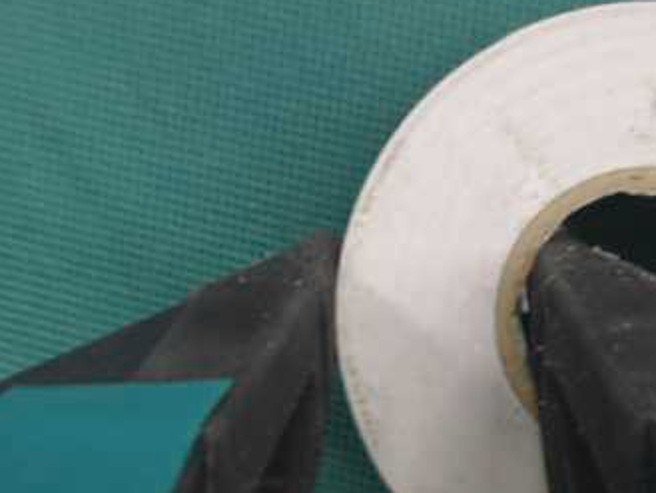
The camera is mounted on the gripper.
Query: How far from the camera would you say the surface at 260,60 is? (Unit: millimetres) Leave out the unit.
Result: 180
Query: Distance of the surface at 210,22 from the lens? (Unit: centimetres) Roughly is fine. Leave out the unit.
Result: 18
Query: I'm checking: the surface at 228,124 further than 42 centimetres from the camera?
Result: No
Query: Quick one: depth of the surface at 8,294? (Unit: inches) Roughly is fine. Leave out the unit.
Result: 7
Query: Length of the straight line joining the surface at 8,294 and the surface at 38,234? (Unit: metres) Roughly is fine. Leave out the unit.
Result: 0.01
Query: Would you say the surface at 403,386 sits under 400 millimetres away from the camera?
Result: Yes
